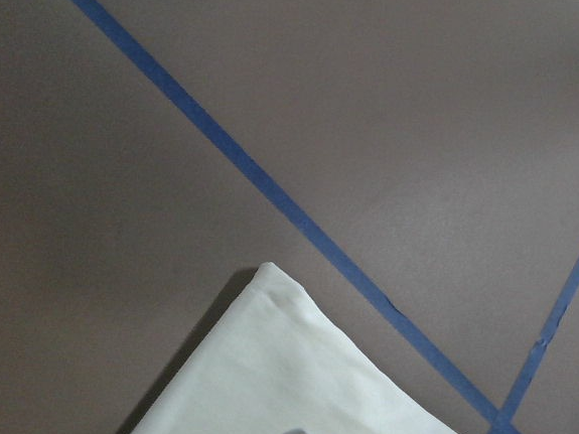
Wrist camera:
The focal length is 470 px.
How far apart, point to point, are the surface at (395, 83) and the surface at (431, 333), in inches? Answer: About 6.2 in
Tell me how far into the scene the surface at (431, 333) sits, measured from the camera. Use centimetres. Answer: About 27.1 cm
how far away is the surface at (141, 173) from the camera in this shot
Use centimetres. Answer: About 23.5 cm
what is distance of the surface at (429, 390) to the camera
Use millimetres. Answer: About 263 mm
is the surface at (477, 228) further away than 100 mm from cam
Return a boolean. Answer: True
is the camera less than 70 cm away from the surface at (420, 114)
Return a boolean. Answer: True
